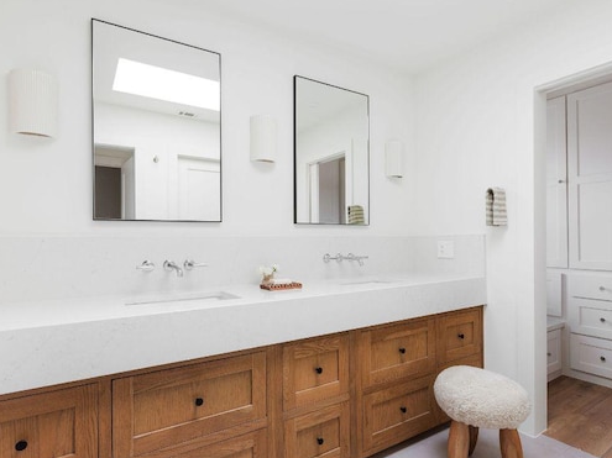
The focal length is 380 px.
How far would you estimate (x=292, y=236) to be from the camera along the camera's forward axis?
2.26 m

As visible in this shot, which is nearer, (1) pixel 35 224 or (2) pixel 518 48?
(1) pixel 35 224

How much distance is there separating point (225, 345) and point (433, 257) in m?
1.82

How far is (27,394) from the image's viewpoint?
42.2 inches

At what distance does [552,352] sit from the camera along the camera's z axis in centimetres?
299

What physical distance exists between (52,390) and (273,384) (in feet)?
2.55

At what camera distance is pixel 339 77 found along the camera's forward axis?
2535 millimetres

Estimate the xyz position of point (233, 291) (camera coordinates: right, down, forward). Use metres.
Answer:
(-0.35, 0.30, 1.82)

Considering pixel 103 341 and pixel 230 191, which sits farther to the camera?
pixel 230 191

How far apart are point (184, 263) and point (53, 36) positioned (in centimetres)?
113

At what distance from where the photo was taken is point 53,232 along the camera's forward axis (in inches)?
63.2

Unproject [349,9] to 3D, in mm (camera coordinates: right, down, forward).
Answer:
(227, -1172, 2095)

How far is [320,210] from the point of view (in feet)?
7.84

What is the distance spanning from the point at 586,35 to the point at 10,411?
2873mm

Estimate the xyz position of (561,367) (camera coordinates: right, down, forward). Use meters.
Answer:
(2.00, 1.09, 3.08)

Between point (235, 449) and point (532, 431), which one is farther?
point (532, 431)

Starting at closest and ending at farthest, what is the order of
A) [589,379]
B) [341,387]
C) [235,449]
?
[235,449] < [341,387] < [589,379]

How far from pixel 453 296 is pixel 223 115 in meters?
1.63

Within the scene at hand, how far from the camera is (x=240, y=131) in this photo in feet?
6.92

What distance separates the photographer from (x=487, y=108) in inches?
97.0

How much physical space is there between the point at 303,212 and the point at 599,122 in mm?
2382

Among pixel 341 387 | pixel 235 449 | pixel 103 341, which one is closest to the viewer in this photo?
pixel 103 341

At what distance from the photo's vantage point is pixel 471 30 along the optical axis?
2342mm
